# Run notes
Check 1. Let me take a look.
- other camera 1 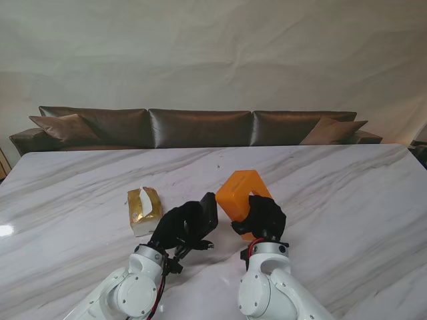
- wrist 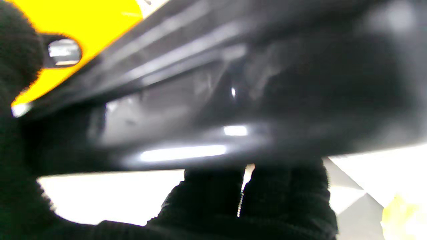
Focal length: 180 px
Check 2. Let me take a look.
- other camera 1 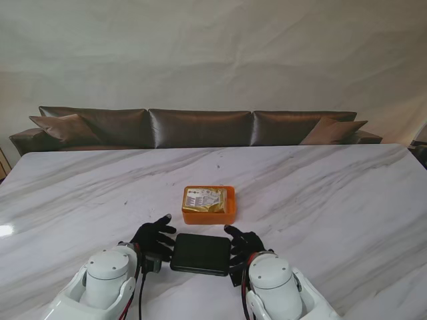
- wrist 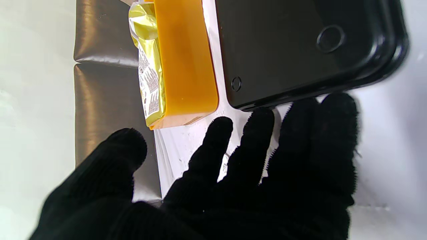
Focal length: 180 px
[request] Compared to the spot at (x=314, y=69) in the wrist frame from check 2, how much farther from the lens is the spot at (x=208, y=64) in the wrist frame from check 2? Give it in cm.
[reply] 11.1 centimeters
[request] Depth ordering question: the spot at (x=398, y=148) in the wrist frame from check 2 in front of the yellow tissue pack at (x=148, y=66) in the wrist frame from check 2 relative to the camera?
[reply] yes
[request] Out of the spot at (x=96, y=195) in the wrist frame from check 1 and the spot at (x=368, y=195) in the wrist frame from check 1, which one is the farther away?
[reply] the spot at (x=96, y=195) in the wrist frame from check 1
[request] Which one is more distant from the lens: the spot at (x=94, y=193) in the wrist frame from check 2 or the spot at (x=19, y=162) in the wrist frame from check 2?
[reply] the spot at (x=19, y=162) in the wrist frame from check 2
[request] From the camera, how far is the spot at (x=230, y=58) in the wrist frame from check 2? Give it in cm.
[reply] 15.8 centimeters
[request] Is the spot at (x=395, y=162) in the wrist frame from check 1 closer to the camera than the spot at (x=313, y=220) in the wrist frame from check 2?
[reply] no
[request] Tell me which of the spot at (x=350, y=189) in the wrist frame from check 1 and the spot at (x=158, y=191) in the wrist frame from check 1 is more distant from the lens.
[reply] the spot at (x=158, y=191) in the wrist frame from check 1
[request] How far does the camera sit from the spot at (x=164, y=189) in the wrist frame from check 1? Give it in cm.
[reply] 57.1 centimeters
